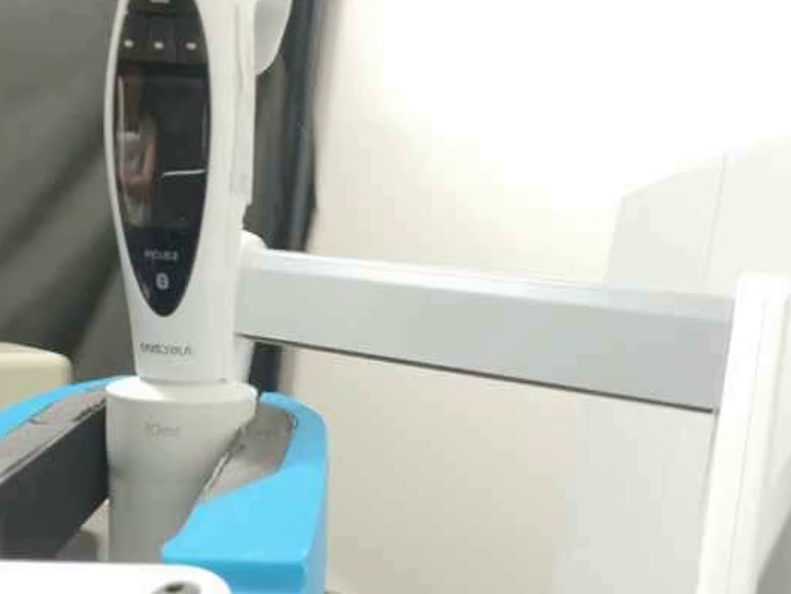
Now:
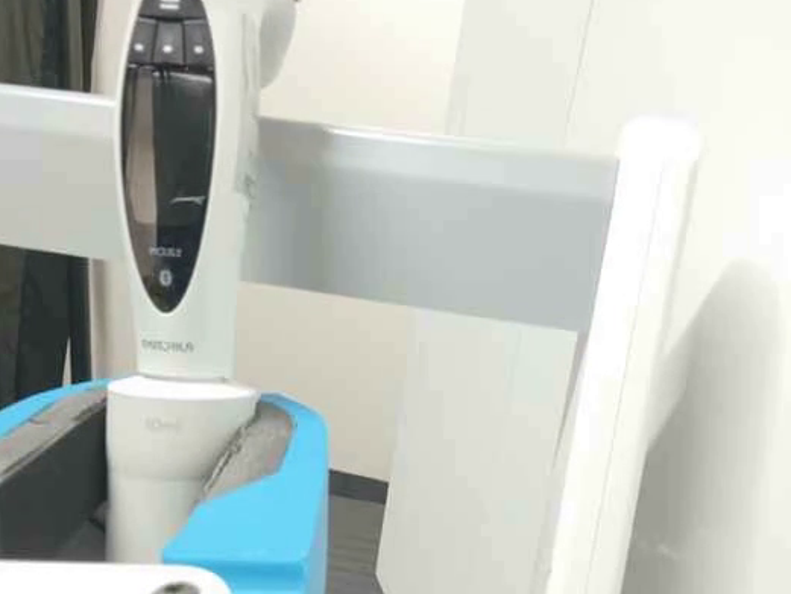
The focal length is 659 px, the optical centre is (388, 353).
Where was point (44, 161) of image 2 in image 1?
[359, 298]
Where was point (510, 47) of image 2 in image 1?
[655, 244]
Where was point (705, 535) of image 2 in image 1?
out of view
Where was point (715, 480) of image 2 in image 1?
out of view
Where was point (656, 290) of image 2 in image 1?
[766, 379]
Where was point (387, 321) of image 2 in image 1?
[534, 491]
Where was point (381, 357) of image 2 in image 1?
[527, 527]
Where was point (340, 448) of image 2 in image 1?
out of view
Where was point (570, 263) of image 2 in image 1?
[703, 362]
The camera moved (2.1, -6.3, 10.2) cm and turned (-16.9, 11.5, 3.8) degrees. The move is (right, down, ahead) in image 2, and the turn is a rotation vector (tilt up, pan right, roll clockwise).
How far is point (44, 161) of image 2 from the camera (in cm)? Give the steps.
Match in image 1: (359, 298)
Lens distortion: small
Corrected for the turn = (359, 298) rotated by (16.9, -11.5, -3.8) degrees = (204, 92)
Disparity in x = 204 - 44 = 160 px
Pixels from centre = 204 - 388 = -184 px
Depth = (focal length * move right - pixels from centre * move ahead) / disparity = (659 * 2.1 - (-184) * 10.2) / 160 = (1383.9 - (-1876.8)) / 160 = 3260.7 / 160 = 20.4 cm
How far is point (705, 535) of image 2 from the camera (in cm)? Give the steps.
Match in image 1: out of view, so can't triangulate
Depth ~ 22.2 cm
